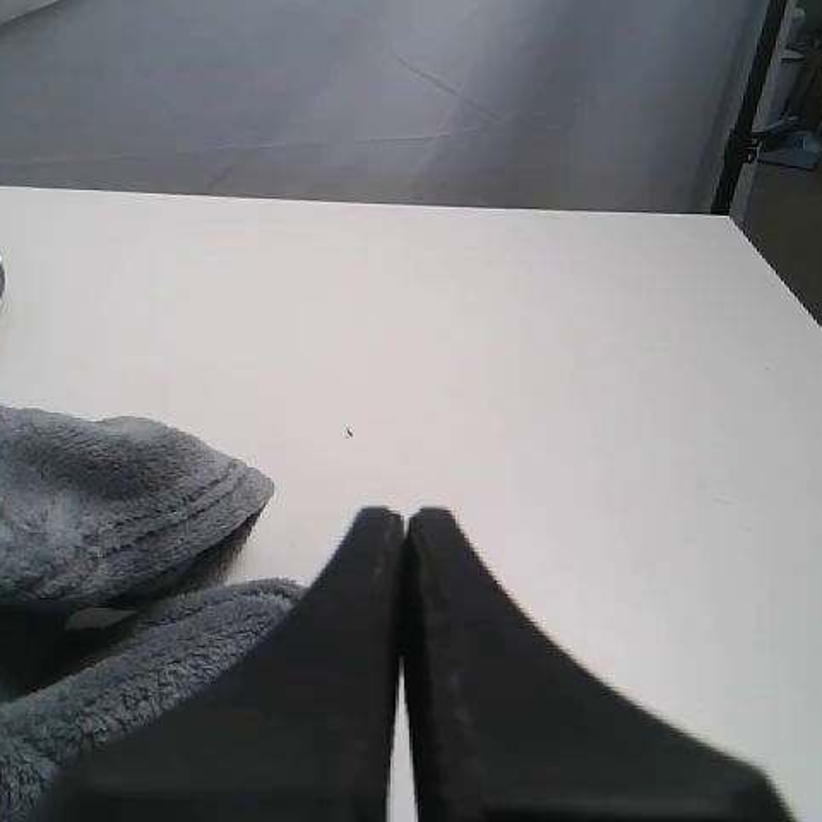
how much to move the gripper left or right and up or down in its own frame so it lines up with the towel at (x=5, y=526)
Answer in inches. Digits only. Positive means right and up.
-4.0, -1.6
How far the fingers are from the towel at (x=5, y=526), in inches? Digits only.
5.7
